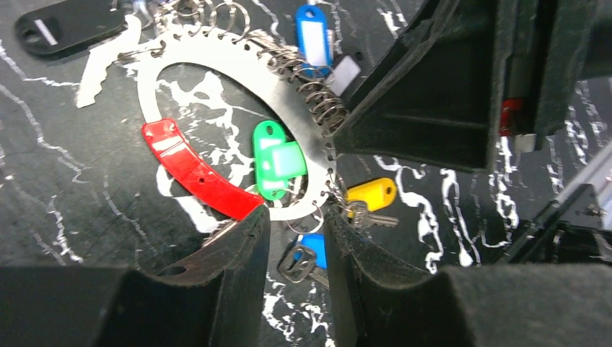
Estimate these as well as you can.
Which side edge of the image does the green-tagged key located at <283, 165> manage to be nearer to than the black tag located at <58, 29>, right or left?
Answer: right
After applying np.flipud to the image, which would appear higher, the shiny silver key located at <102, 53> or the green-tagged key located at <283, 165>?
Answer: the green-tagged key
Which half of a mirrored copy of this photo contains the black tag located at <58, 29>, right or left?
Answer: right
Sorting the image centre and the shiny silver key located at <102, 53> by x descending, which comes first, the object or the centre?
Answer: the centre
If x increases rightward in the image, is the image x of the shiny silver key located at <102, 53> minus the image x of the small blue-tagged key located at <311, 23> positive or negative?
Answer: negative
